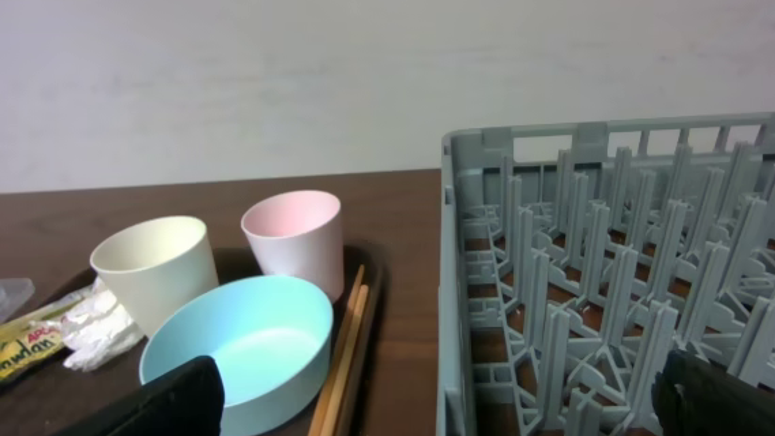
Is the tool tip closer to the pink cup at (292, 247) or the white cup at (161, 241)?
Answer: pink cup
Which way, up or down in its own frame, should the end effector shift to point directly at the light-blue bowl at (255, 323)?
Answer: down
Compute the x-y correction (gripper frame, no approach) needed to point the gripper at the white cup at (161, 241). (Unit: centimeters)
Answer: left by 21.6, down by 8.1
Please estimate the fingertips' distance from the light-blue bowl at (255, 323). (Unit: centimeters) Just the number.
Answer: 27.7
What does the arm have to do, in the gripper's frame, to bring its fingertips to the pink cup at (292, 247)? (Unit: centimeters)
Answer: left by 10.3, down by 7.3, forward by 21.5
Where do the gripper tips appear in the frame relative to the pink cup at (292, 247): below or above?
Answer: below
